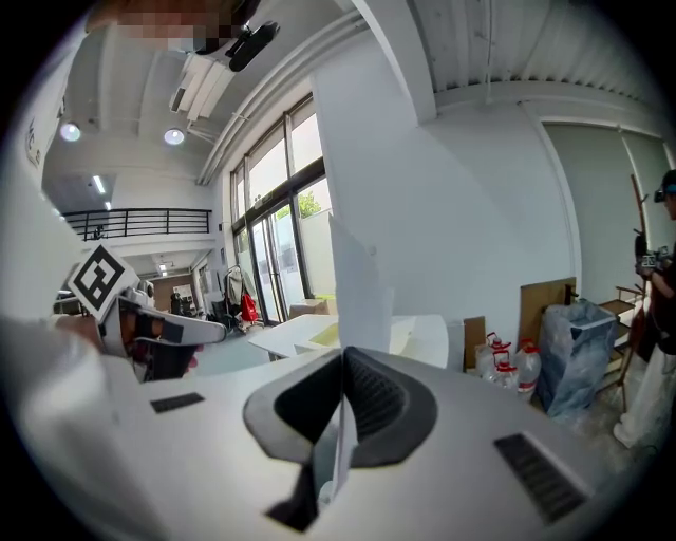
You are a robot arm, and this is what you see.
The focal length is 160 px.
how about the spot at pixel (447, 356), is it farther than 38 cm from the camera yes
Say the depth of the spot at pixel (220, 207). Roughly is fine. 397 cm
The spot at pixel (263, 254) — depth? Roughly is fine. 328 cm
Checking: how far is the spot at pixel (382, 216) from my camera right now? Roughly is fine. 150 cm
